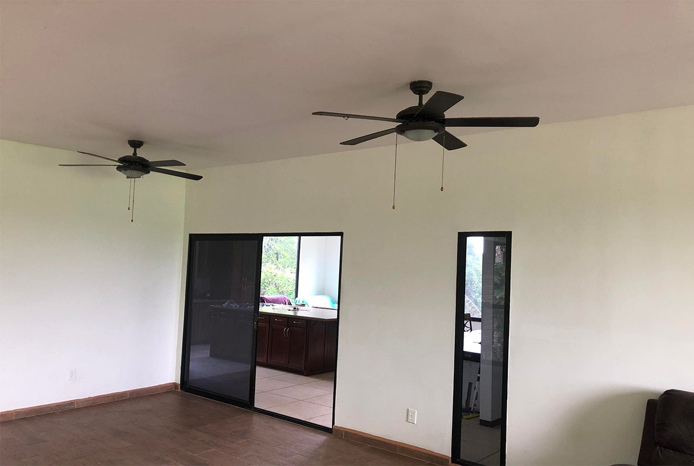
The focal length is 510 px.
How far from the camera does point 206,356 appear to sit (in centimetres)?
640

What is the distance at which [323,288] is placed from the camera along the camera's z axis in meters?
11.0

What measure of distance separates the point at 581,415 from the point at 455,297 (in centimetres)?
127

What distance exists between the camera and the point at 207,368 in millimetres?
6367

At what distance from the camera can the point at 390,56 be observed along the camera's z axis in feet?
9.21

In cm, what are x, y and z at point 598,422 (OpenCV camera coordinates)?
(178, 134, 358)

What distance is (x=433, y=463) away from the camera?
169 inches

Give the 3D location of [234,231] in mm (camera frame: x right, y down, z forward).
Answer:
(-1375, -22, 6184)

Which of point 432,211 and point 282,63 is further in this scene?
point 432,211

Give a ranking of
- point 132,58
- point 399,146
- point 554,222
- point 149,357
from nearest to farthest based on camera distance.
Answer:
point 132,58 < point 554,222 < point 399,146 < point 149,357

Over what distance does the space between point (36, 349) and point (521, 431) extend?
4788 mm

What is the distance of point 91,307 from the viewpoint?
227 inches

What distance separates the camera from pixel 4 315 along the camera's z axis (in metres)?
5.09

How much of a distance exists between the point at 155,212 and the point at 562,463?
5216mm

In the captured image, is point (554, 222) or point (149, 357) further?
point (149, 357)

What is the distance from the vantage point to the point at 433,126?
9.69 feet

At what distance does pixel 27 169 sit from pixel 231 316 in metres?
2.71

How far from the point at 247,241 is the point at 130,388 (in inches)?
89.5

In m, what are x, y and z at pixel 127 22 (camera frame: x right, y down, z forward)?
(-1.09, -1.04, 2.52)

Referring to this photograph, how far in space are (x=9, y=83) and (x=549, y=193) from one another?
155 inches

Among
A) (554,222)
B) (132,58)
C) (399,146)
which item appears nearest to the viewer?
(132,58)

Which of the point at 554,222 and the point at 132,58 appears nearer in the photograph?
the point at 132,58

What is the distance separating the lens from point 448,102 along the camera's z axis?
8.74ft
